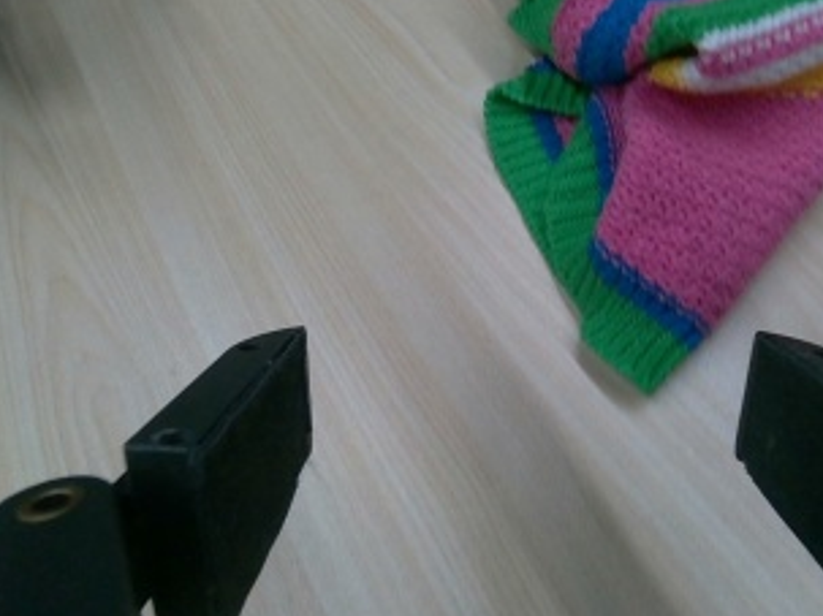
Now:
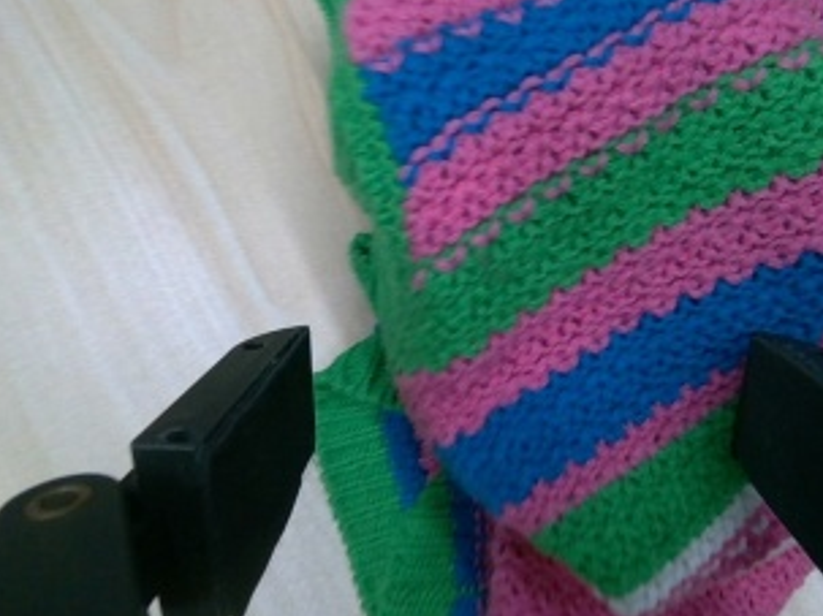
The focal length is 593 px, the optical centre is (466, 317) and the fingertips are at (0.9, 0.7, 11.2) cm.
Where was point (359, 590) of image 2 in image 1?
[527, 218]
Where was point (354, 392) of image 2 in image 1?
[516, 96]
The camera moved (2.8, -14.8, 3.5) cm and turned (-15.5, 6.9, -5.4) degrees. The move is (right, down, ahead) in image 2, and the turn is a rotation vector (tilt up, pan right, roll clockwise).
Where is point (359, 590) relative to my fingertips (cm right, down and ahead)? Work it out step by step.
In image 1: (527, 218)
Lens distortion: small
Without the rotation = (527, 218) rotated by (15.5, -6.9, 5.4) degrees = (475, 46)
Disparity in y = 46 - 590 = -544 px
Pixels from centre = 46 - 317 = -271 px
Depth = (focal length · move down - pixels from centre · move ahead) / disparity = (593 · (-14.8) - (-271) · 3.5) / (-544) = (-8776.4 - (-948.5)) / (-544) = -7827.9 / (-544) = 14.4 cm
Right of the camera = (x - centre x) · depth / focal length = (359 - 466) · 14.4 / 593 = -2.6 cm
Down from the camera = (y - centre y) · depth / focal length = (590 - 317) · 14.4 / 593 = 6.6 cm
From the fingertips = (right, down, depth) - fingertips = (-2.6, 6.6, 14.4) - (0.9, 0.7, 11.2) = (-3.5, 5.9, 3.2) cm
Would closing now pinch that exact spot? no
